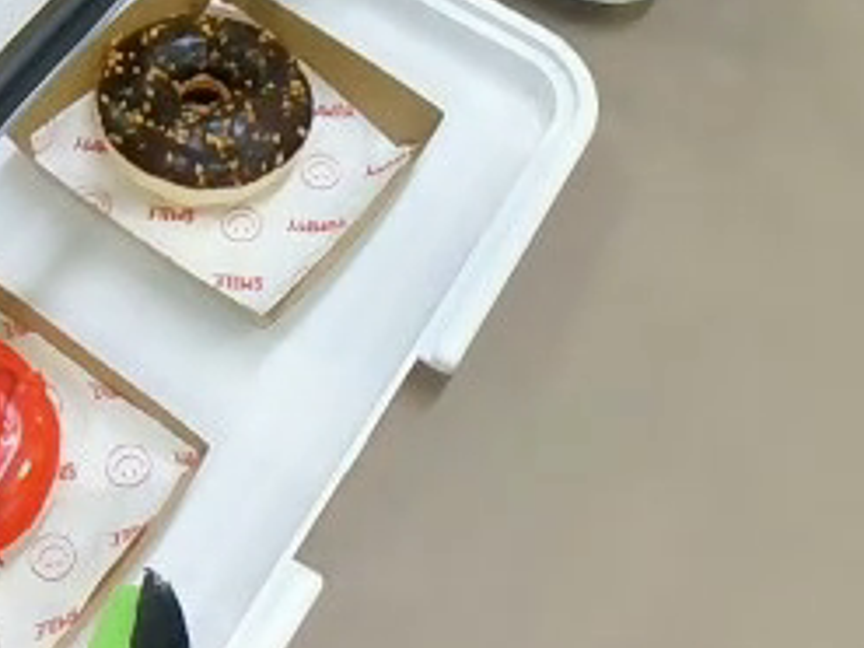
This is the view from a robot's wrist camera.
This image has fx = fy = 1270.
viewer distance to the white display tray at <288, 394>: 50.2 centimetres.
the chocolate donut at <201, 96> width estimate: 9.1 centimetres.
depth at the chocolate donut at <201, 96>: 52.9 centimetres.
Euclidean distance the chocolate donut at <201, 96> to the white display tray at <288, 394>: 13.1 centimetres.
